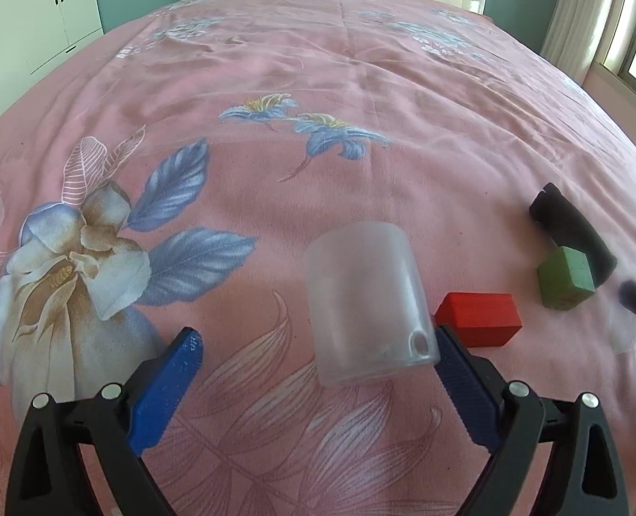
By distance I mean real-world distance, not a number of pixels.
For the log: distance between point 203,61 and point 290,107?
186 mm
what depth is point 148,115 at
220 mm
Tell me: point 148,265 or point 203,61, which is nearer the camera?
Point 148,265
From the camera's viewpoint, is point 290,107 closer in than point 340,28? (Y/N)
Y
